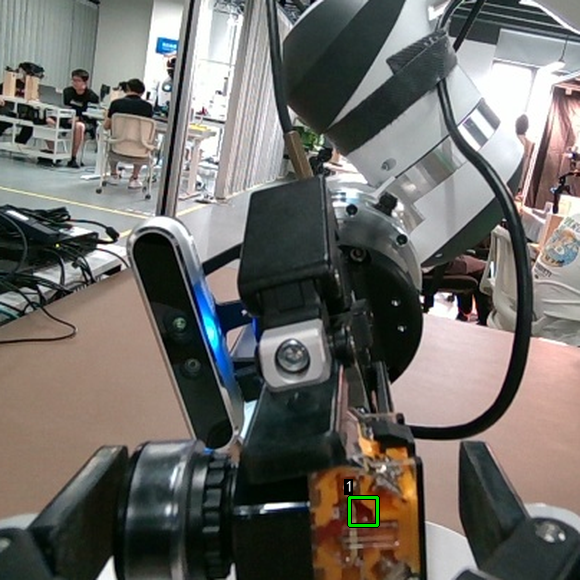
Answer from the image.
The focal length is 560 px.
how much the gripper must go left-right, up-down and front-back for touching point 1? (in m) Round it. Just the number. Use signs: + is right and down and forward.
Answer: [0.02, 0.00, -0.02]
